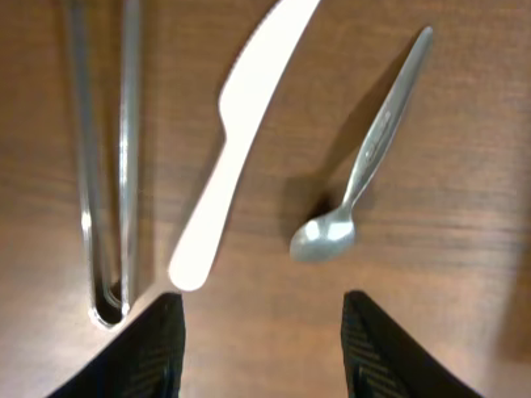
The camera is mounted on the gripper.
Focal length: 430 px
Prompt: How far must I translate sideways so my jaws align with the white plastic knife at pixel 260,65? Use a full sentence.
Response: Laterally, the white plastic knife lies away from the gripper tips by 0.002 metres to the left.

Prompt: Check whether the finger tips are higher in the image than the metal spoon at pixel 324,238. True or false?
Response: False.

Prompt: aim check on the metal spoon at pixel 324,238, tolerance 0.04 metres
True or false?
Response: false

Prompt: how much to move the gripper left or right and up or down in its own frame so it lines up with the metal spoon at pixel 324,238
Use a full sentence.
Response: Move the gripper 0.030 metres to the right and 0.059 metres down.

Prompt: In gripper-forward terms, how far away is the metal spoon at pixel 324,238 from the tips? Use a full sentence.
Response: The metal spoon at pixel 324,238 lies ahead of the gripper tips, along the gripper axis, by 0.109 metres.

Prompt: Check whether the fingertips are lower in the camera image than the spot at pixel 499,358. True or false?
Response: False.

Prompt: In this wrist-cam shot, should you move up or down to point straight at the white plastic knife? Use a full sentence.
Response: In the camera picture, the jaws need to travel toward the white plastic knife by going up.

